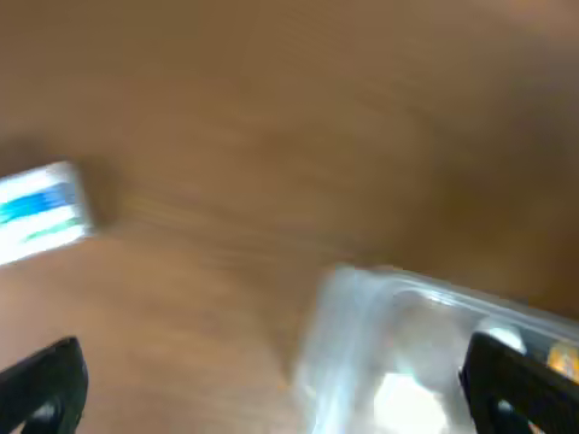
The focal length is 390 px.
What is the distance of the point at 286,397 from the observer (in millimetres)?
308

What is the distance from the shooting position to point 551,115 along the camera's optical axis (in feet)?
1.161

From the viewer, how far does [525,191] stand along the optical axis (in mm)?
351

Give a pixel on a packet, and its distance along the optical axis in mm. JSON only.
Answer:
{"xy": [0, 229], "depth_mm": 225}

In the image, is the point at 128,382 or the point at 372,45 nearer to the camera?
the point at 128,382

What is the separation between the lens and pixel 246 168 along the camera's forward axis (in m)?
0.293

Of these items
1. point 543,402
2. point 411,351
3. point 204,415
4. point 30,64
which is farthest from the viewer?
point 411,351

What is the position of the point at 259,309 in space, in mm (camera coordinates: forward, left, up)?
(300, 23, -71)

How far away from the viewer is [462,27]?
0.330m

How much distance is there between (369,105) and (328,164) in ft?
0.192

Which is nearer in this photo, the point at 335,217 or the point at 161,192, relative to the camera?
the point at 161,192

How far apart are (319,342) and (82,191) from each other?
0.210 m

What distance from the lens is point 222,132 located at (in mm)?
288

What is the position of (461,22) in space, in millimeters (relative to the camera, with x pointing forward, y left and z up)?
(329, -144, 163)

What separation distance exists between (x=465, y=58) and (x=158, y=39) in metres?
0.247

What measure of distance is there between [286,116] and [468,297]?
0.219 m

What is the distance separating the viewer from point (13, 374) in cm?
7.1

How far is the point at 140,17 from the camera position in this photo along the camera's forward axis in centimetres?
27.2
